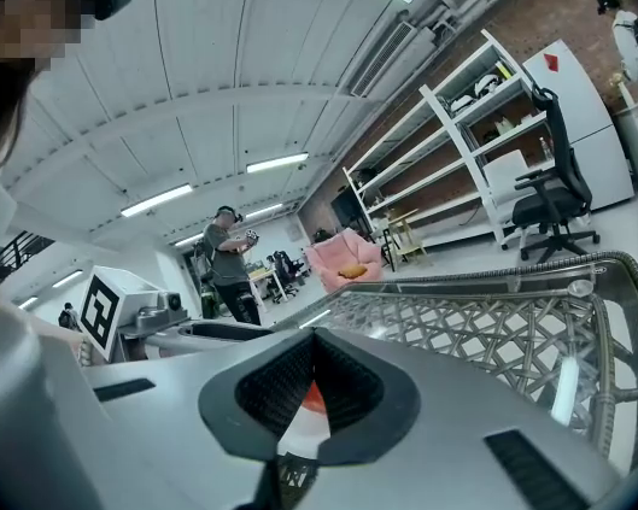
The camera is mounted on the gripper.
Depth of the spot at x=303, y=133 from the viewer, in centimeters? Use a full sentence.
The camera is separated from the spot at x=303, y=133 by 308.0 centimeters.

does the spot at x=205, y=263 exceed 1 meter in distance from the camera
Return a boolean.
True

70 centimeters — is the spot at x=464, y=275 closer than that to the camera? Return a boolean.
True

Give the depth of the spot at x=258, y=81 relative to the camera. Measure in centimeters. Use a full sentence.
The camera is separated from the spot at x=258, y=81 by 158.9 centimeters.

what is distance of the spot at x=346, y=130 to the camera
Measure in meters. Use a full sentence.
In camera coordinates, the spot at x=346, y=130 has a depth of 3.498 meters.

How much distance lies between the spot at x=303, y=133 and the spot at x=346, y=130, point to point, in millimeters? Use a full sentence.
The actual distance between the spot at x=303, y=133 and the spot at x=346, y=130 is close to 1091 millimeters.

